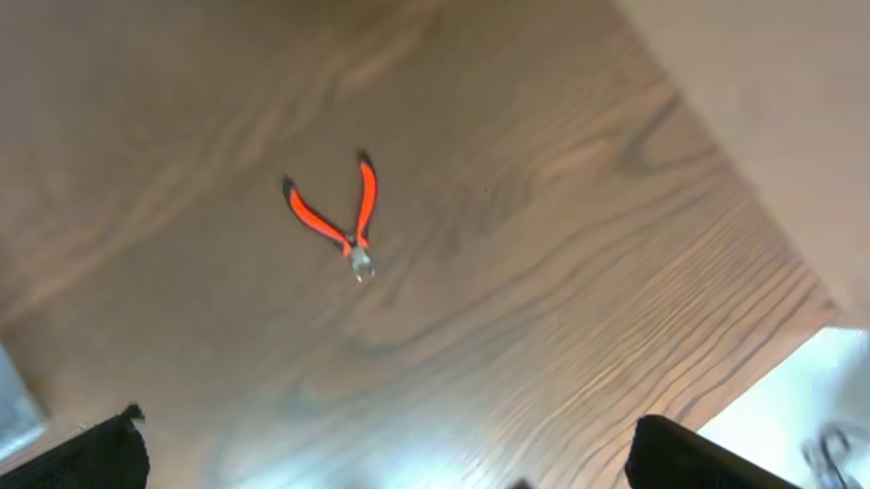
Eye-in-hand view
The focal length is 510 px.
What is the remaining forward travel for the fingers to reach the pliers, in cm?
35.3 centimeters
The pliers: left or right of the hand?
left
